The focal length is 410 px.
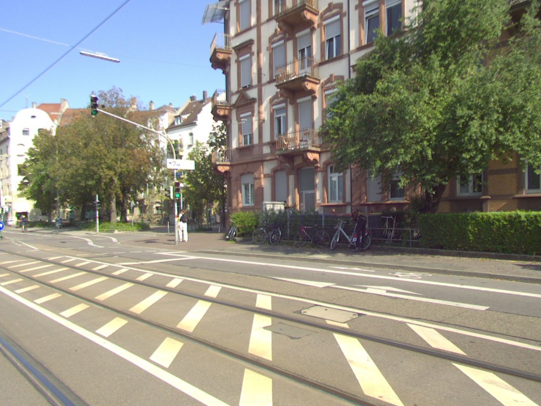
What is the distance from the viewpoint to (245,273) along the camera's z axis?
1034 centimetres

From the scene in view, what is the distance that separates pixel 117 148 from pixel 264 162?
2149 cm

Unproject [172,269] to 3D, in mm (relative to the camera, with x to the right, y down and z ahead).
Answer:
(-2711, 1811, 11457)

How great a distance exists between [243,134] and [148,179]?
27.5 metres

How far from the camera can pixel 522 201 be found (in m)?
14.5

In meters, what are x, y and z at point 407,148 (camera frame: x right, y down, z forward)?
(3.81, -1.47, 11.23)

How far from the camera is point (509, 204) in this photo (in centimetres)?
1492

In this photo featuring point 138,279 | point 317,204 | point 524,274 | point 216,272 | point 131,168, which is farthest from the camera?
point 131,168

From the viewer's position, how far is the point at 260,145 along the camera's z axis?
2513 cm

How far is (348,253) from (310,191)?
915 centimetres

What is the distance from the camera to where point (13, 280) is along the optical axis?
10307 millimetres

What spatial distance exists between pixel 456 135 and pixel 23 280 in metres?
11.7

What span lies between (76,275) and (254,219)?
1144 cm

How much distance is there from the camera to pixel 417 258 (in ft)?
38.0

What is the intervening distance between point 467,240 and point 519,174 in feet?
17.6

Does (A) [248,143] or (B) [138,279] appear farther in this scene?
(A) [248,143]

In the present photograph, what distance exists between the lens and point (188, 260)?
14.0 meters

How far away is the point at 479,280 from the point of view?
847 cm

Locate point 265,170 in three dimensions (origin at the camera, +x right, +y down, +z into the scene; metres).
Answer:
(-0.31, -1.91, 25.03)

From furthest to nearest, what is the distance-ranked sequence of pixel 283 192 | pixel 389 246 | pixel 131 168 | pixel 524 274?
pixel 131 168 → pixel 283 192 → pixel 389 246 → pixel 524 274

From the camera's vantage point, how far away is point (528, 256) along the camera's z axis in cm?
999

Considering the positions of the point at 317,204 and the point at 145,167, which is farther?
the point at 145,167

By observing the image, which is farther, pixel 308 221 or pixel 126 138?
pixel 126 138
